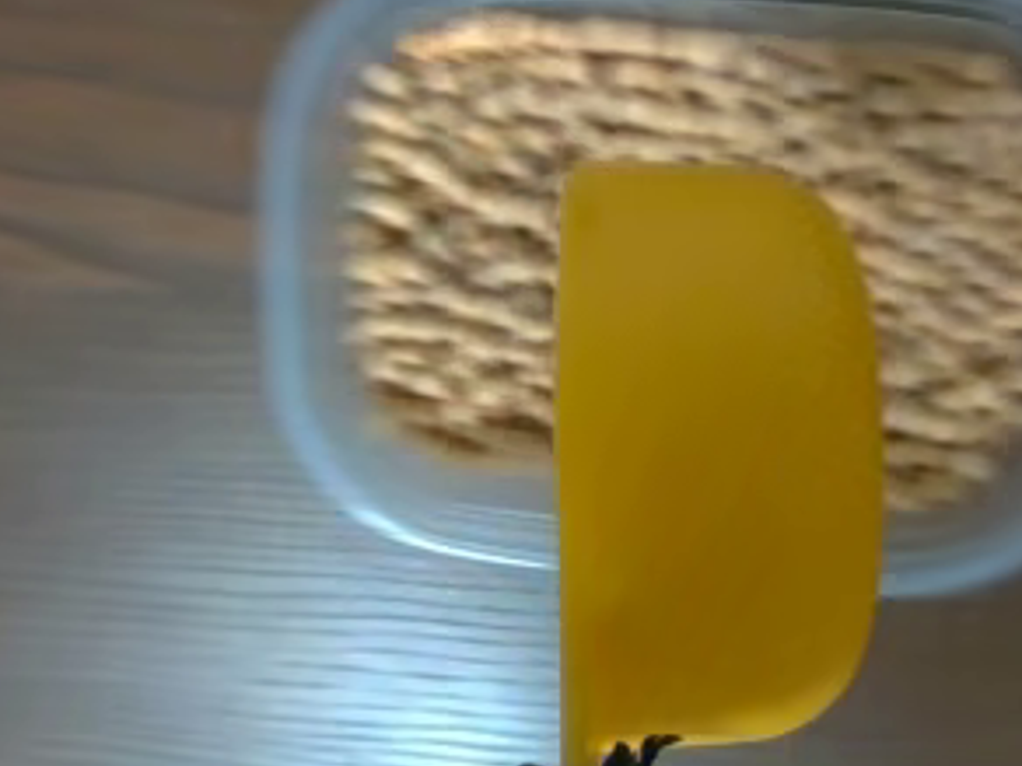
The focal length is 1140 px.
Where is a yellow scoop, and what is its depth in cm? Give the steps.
Location: (719, 351)
Opposite edges: (719, 169), (719, 739)
Span in pixels = 739 - 169 = 570 px
Actual span: about 5.4 cm
Distance from the camera = focal length * actual span / span in pixels = 1140 * 5.4 / 570 = 10.8 cm
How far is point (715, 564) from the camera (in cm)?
9.9
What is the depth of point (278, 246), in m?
0.212
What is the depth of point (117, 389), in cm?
30.1
